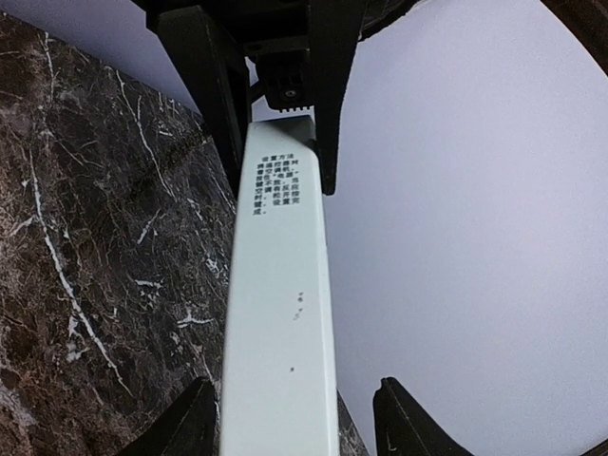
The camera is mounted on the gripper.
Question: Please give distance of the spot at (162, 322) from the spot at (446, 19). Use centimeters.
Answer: My estimate is 88.0 cm.

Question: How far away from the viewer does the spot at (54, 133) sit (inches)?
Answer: Approximately 12.3 in.

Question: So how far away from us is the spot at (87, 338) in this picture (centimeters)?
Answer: 24.6 cm.

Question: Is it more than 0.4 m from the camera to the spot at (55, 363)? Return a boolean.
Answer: false

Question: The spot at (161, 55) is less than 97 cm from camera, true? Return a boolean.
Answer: true

